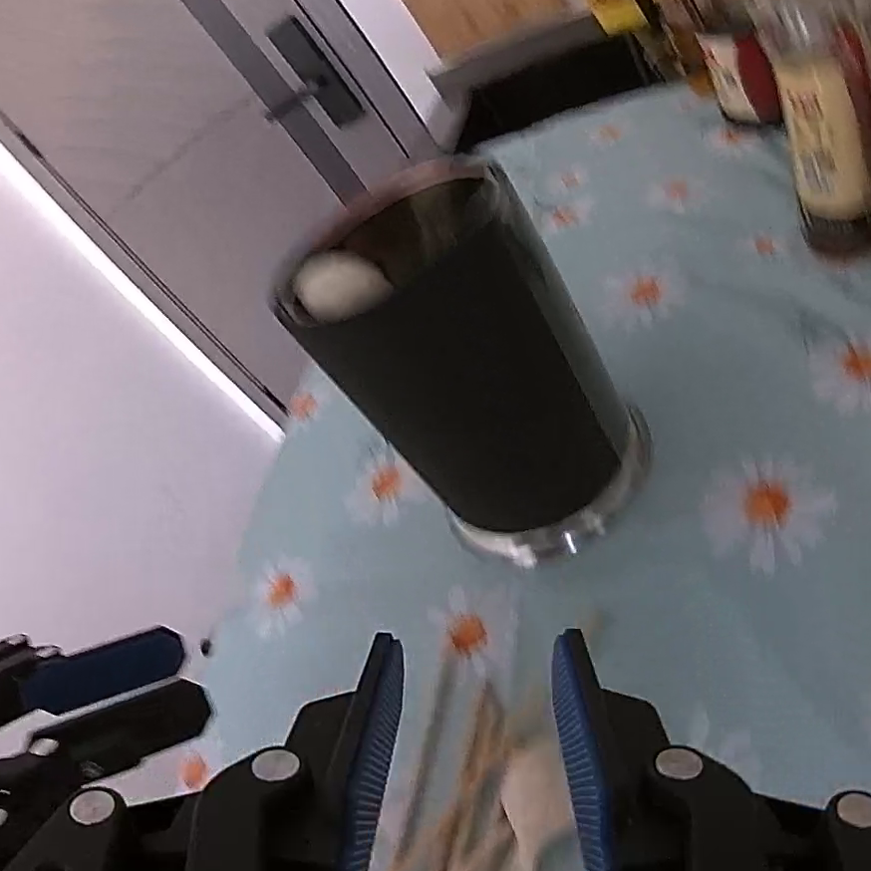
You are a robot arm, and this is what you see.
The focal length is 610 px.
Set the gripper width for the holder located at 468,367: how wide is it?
About 0.099 m, judging by the image.
